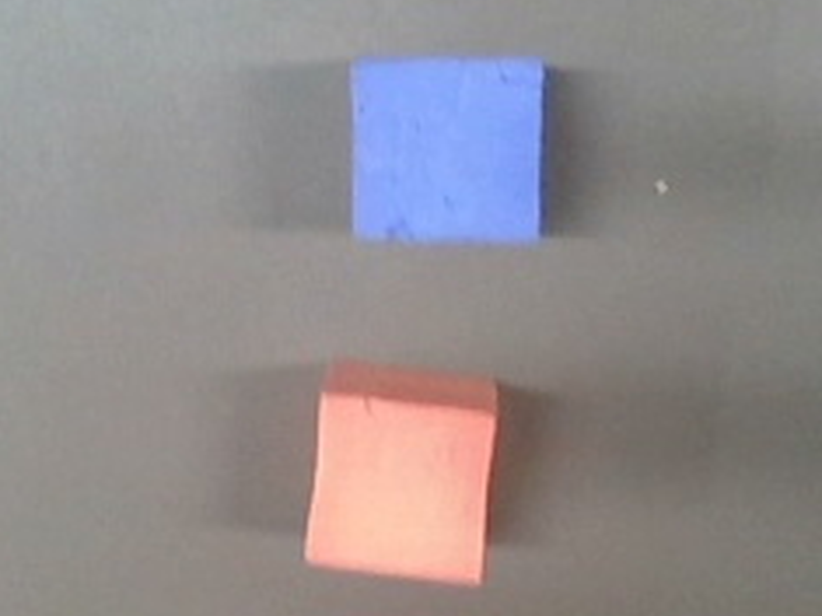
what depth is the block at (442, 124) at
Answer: 17.4 inches
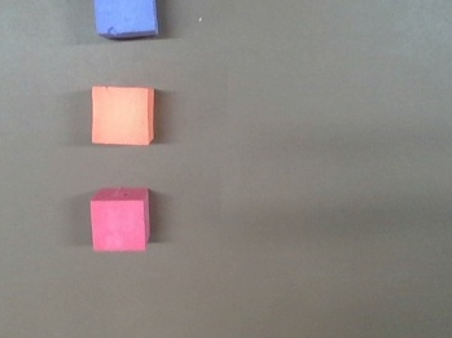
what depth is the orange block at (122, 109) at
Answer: 21.1 inches
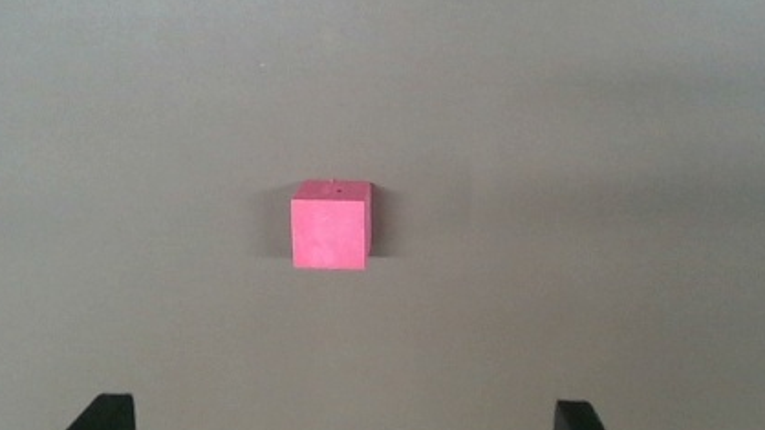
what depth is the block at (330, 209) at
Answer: 22.6 inches
